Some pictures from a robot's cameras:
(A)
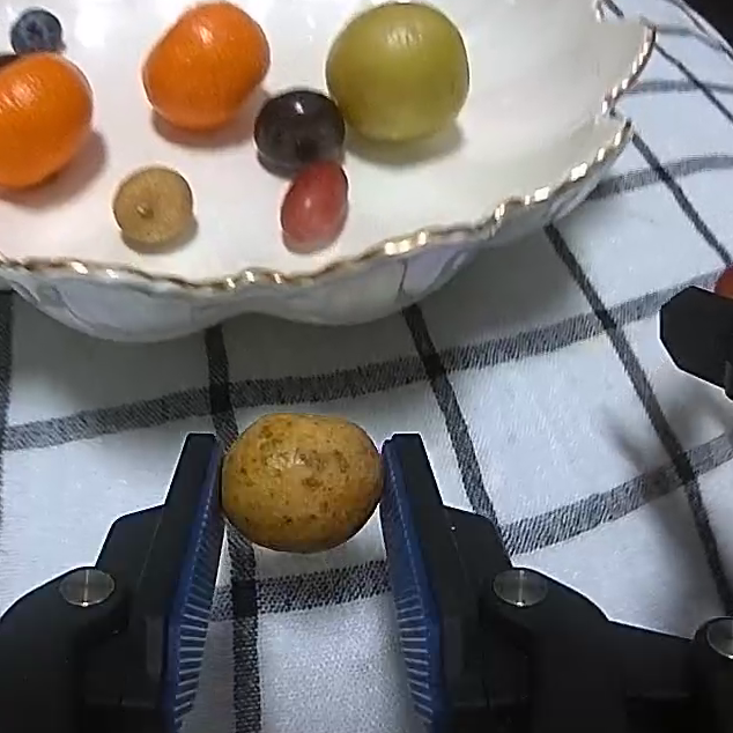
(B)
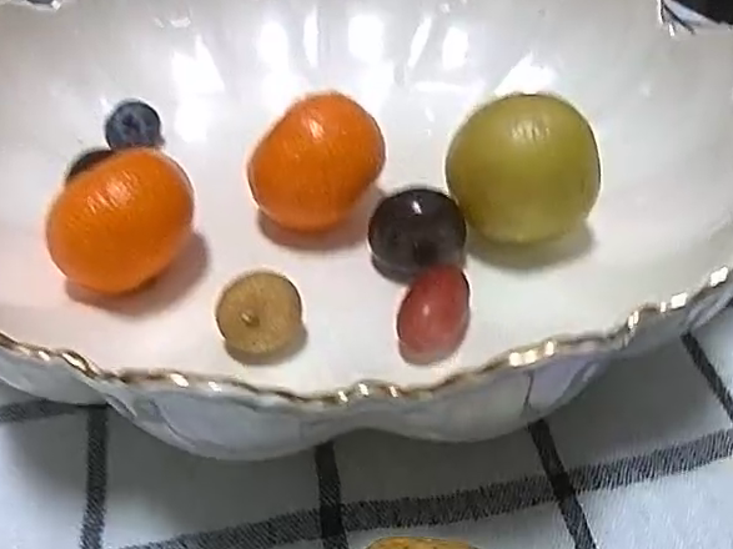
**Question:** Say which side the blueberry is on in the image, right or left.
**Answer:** left

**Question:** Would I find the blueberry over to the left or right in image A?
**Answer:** left

